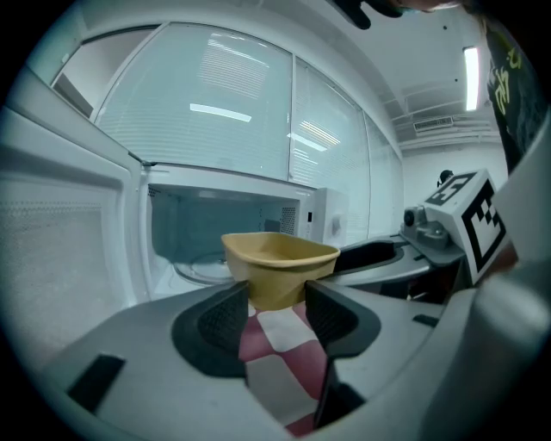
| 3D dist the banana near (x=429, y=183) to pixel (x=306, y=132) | Not in view |
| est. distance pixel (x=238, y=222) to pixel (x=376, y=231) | 160 centimetres |
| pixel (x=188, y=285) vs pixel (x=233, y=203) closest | Pixel (x=188, y=285) |
